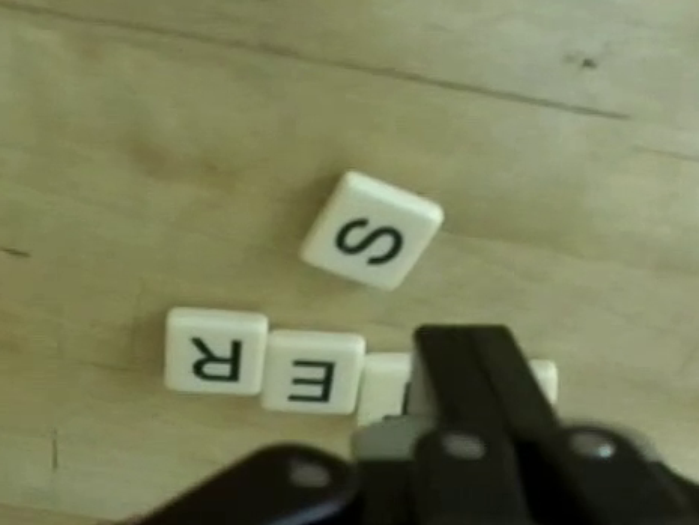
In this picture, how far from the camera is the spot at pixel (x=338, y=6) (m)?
The depth is 0.167 m.

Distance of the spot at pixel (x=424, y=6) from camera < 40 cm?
yes

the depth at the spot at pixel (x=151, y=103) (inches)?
It's 6.9 in away.

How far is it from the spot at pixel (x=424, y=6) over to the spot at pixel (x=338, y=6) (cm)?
Looks like 1.3 cm.

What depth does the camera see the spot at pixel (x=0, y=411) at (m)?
The camera is 0.217 m from the spot at pixel (x=0, y=411).

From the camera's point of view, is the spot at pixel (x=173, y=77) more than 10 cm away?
yes

